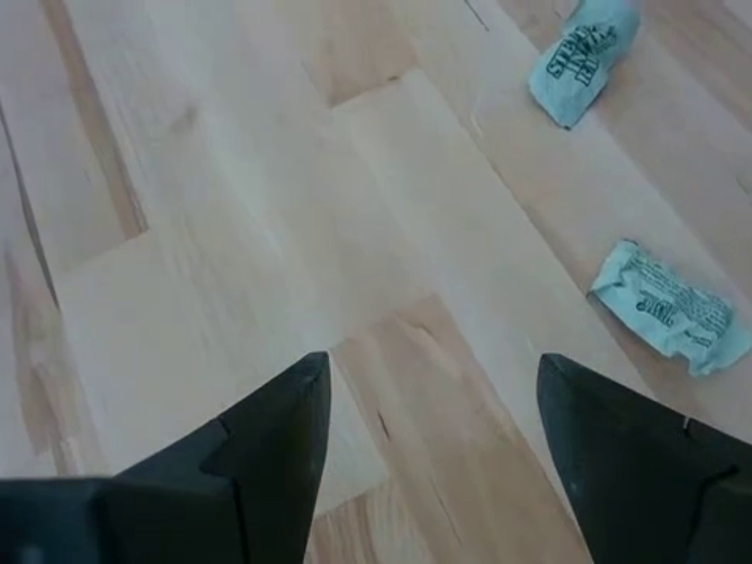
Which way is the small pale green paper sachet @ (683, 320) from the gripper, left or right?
Easy: right.
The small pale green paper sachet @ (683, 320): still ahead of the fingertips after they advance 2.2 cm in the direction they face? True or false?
True.
